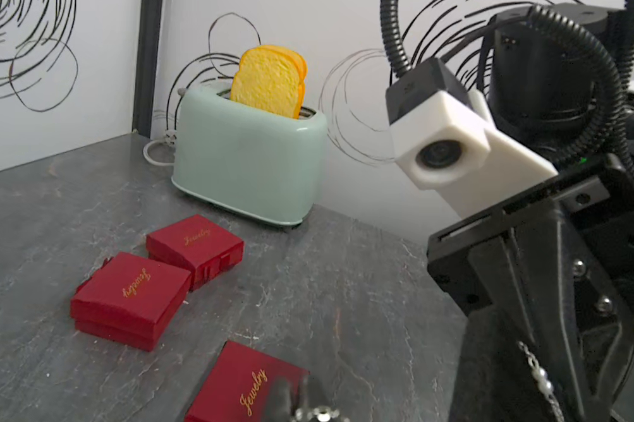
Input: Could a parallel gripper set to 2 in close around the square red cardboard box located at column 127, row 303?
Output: No
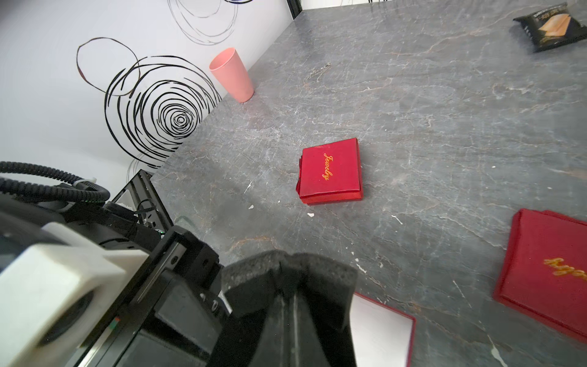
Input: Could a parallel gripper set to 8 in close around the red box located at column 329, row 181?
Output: Yes
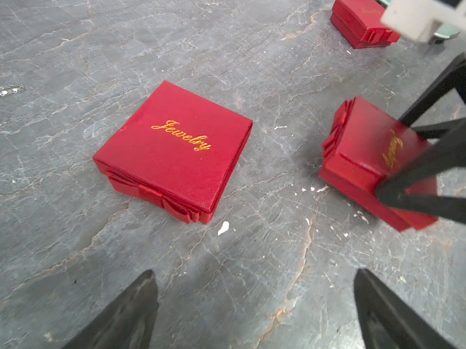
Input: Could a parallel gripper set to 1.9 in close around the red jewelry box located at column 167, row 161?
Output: No
